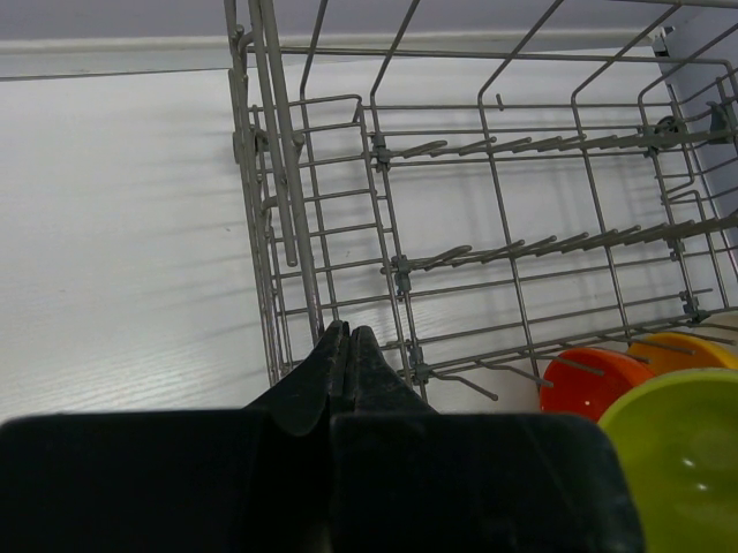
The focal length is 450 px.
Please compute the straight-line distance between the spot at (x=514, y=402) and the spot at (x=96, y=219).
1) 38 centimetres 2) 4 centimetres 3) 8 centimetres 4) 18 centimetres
1) 38 centimetres
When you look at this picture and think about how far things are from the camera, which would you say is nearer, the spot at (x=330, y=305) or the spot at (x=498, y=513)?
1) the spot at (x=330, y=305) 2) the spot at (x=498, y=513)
2) the spot at (x=498, y=513)
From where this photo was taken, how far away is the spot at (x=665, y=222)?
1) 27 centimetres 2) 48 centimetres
2) 48 centimetres
